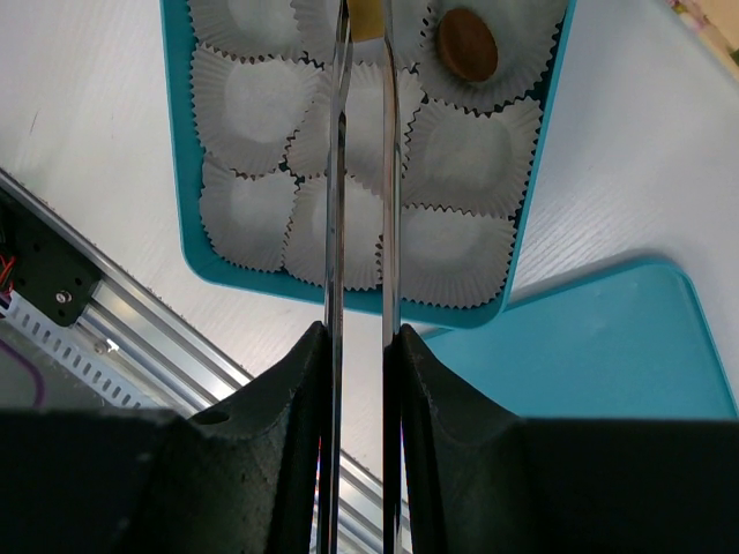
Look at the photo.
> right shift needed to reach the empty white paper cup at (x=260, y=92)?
No
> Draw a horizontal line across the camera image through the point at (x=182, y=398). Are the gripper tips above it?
Yes
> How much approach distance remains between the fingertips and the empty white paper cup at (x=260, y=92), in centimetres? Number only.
16.9
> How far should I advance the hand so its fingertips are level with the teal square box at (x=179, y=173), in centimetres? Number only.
11.7
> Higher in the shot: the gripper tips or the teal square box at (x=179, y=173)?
The teal square box at (x=179, y=173)
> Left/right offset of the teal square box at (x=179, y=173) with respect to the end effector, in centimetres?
10.2 left
